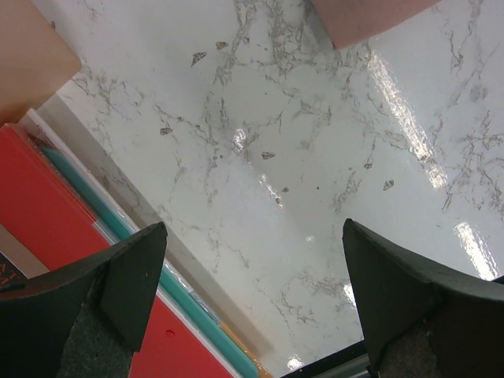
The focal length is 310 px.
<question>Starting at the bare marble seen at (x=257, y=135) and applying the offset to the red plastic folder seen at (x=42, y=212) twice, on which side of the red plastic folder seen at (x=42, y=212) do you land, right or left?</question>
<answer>left</answer>
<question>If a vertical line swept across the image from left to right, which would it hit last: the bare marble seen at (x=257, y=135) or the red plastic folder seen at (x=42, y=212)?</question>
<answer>the bare marble</answer>
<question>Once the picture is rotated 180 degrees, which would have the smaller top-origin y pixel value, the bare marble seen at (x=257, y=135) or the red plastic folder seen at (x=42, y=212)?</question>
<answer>the red plastic folder</answer>
